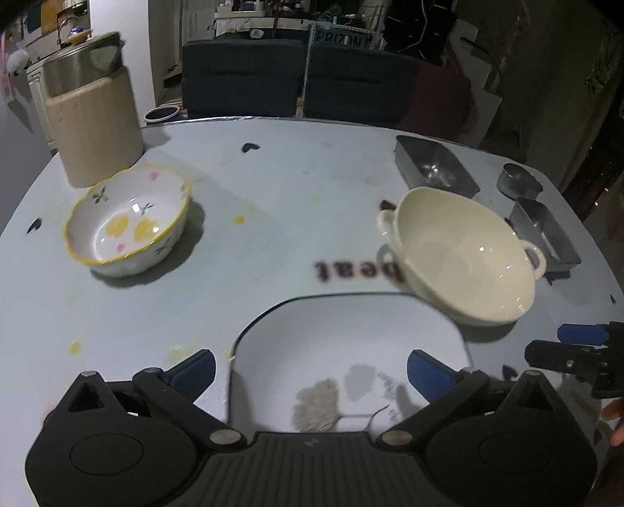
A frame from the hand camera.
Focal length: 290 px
**Not the pixel distance, the real one: how far is pixel (179, 417) from pixel (482, 261) in millimeters? No need to be exact. Tell me briefly.**
distance from pixel (179, 417) to pixel (482, 261) is roughly 352 mm

**I'd like the distance from the camera to pixel (355, 135). Measure in millimeters. No need to be exact. Tell me briefly.**
The camera is separated from pixel (355, 135) by 470 mm.

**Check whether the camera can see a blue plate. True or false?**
false

**What's the depth to the beige canister @ (93, 128) in millimeters? No need to be exact. Use a full sentence.**
The distance from the camera to the beige canister @ (93, 128) is 263 mm.

**How far is the white square plate @ (343, 343) from me, looking through this camera in millimeters? No need to be exact. Use a full sentence.**
The z-distance from the camera to the white square plate @ (343, 343) is 242 mm.

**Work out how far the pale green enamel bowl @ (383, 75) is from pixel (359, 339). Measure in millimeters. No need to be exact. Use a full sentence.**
I don't see any pale green enamel bowl in this image.

**What distance separates the small flowered bowl @ (125, 222) from the camera in millimeters? No need to be exact. Use a full sentence.**
The distance from the camera to the small flowered bowl @ (125, 222) is 278 mm.

